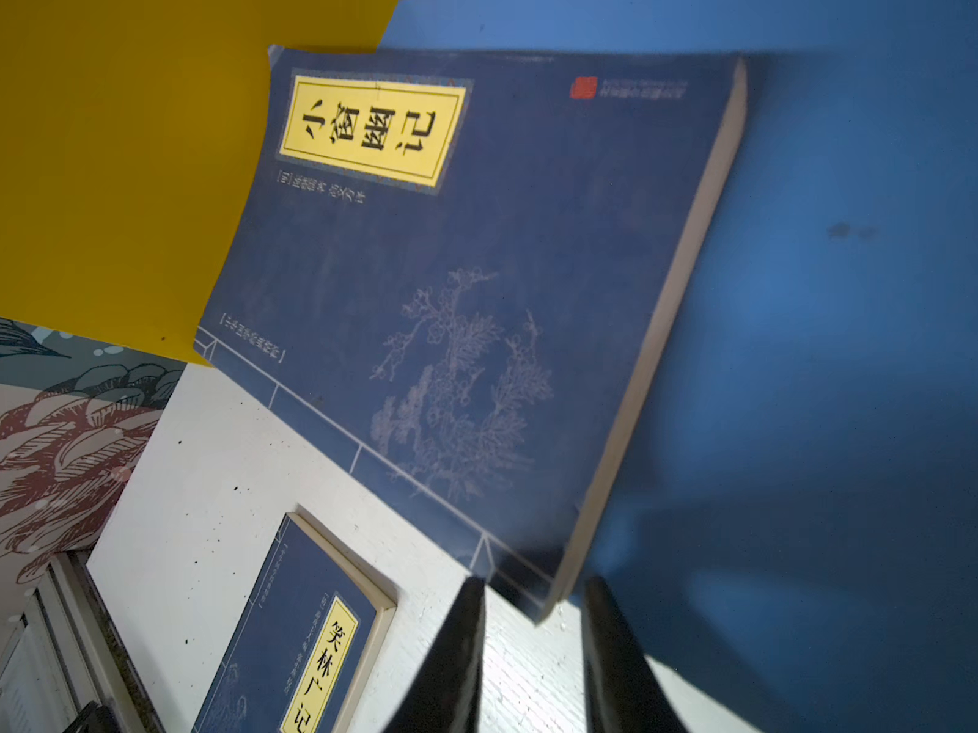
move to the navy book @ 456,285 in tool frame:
Left: 2.0 cm, then up: 5.2 cm, then forward: 5.4 cm
